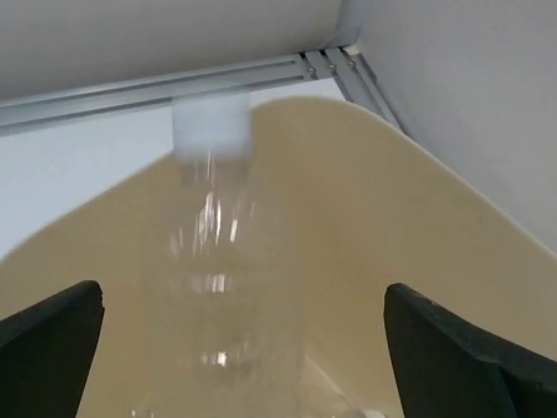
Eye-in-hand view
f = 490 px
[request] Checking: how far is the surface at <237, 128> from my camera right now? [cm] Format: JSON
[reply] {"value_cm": 23.5}
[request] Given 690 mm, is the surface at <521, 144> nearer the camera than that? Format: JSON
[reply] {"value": true}
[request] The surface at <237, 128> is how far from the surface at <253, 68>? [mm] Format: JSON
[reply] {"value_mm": 437}
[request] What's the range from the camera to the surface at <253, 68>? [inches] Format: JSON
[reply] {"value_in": 25.5}
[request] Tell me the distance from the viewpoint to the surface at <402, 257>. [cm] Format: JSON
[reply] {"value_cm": 26.2}
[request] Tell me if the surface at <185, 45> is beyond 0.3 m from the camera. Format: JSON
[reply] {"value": true}
